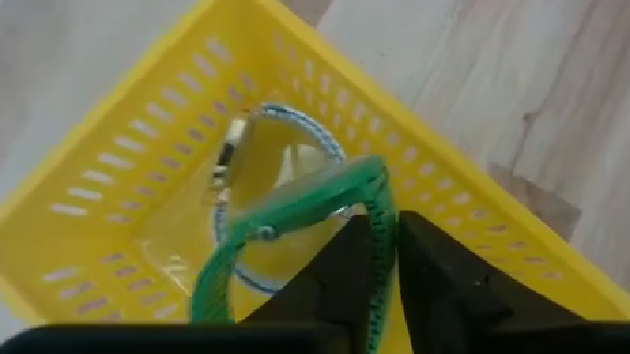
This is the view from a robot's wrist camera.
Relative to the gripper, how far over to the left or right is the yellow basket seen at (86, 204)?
Left by 3.8 inches

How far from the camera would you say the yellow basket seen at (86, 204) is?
Around 5.7 inches

